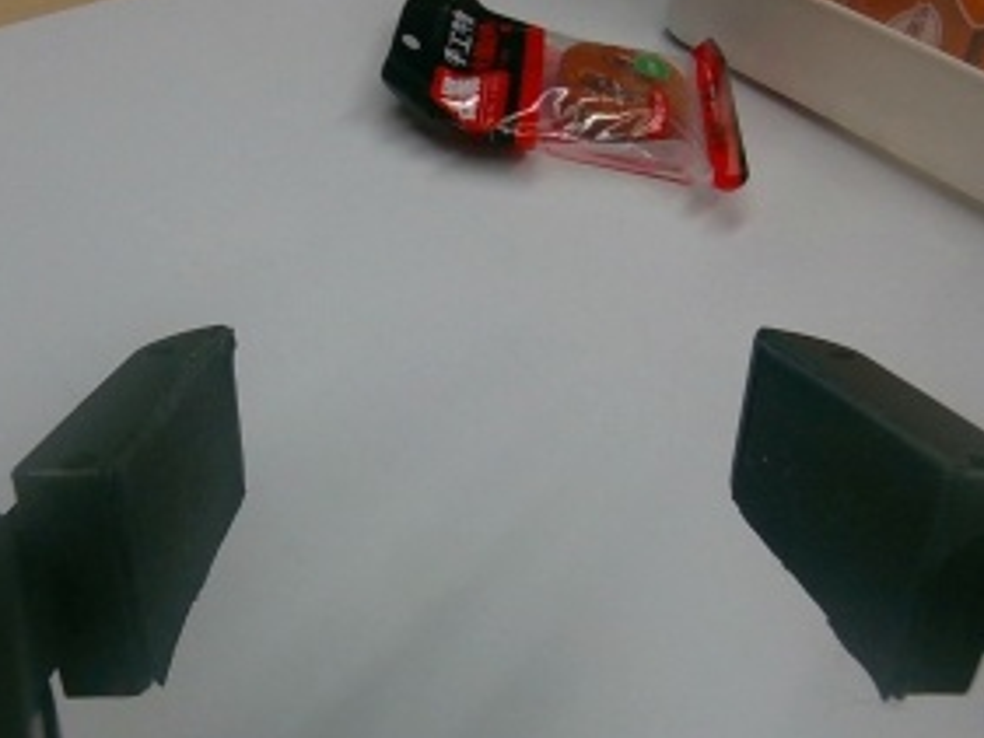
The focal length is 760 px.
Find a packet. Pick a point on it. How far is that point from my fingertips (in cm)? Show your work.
Where the fingertips would meet: at (478, 373), depth ~ 10.8 cm
Packet: at (523, 85), depth ~ 31.9 cm
Forward = object depth - fingertip depth = 31.9 - 10.8 = 21.1 cm
Right of the fingertips ~ 2.9 cm
Down from the fingertips ~ -13.1 cm
Straight-line distance = sqrt(forward**2 + right**2 + down**2) = sqrt(21.1**2 + 2.9**2 + (-13.1)**2) = 25.0 cm
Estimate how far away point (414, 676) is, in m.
0.181
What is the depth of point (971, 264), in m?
0.319
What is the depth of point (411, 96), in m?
0.298
